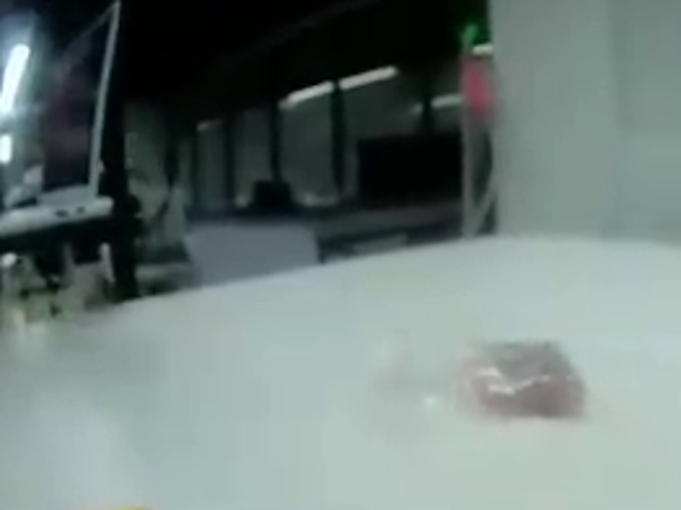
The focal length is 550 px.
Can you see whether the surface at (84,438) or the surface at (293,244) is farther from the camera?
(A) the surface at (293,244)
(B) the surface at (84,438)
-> A
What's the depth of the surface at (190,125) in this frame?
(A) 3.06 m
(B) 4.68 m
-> B
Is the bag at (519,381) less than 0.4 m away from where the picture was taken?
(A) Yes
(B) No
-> A
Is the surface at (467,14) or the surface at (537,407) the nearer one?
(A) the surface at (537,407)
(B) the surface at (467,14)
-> A
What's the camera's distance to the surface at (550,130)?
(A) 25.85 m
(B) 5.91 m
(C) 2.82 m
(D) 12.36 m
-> C
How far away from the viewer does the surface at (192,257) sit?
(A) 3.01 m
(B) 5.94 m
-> A
